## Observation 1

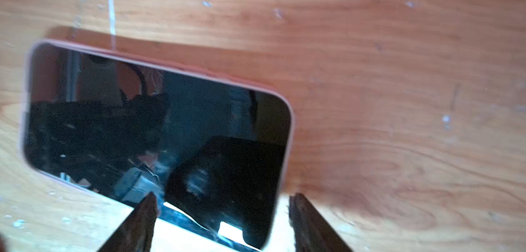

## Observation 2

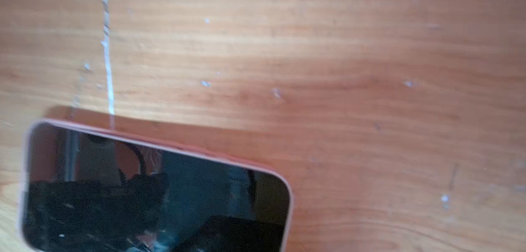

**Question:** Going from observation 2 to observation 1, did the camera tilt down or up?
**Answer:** down

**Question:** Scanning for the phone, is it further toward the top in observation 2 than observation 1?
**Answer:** no

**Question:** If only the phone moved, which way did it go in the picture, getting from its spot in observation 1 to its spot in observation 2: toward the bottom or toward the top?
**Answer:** toward the bottom

